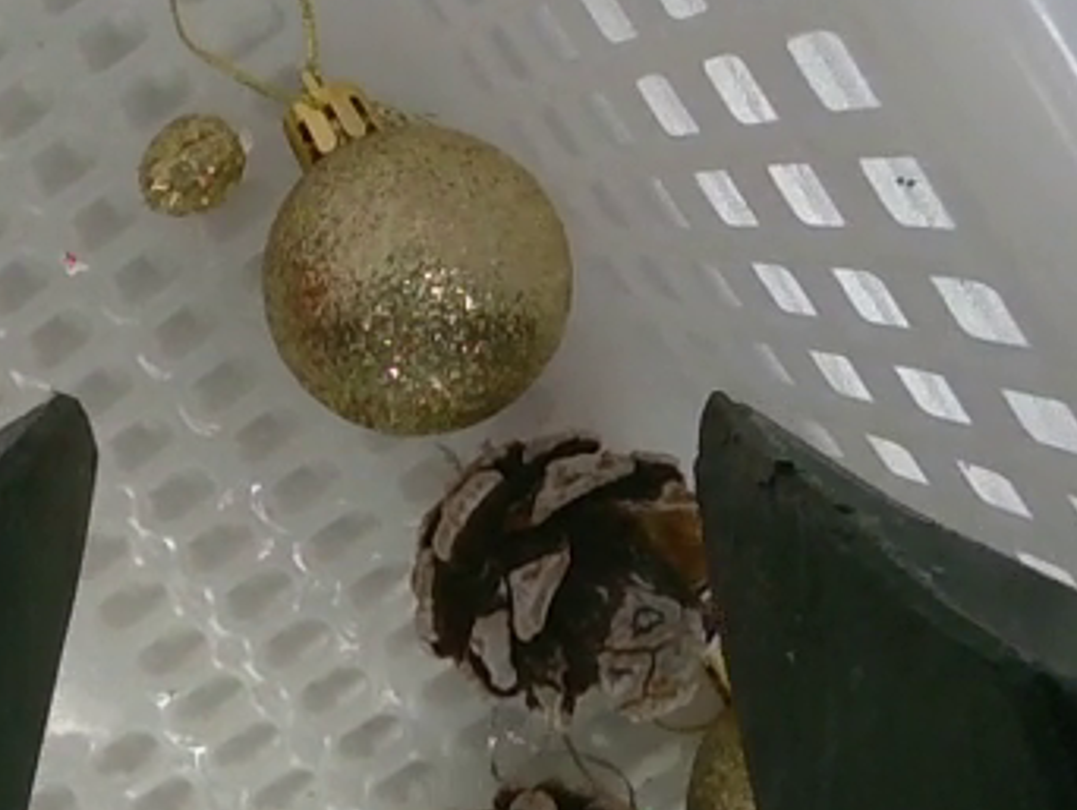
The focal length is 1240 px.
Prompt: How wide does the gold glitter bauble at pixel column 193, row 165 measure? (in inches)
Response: Probably around 0.6 inches.

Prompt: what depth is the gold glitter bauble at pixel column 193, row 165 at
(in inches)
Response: Estimated at 6.7 inches.

